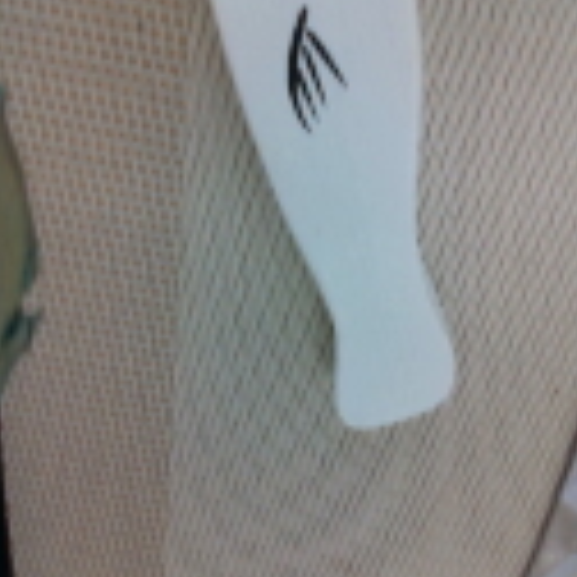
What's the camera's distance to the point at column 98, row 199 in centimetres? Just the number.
11.7
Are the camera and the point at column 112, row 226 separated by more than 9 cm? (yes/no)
Yes
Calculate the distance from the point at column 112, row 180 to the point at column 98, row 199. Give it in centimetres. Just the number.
0.4
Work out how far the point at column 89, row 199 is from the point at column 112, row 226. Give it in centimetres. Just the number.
0.6
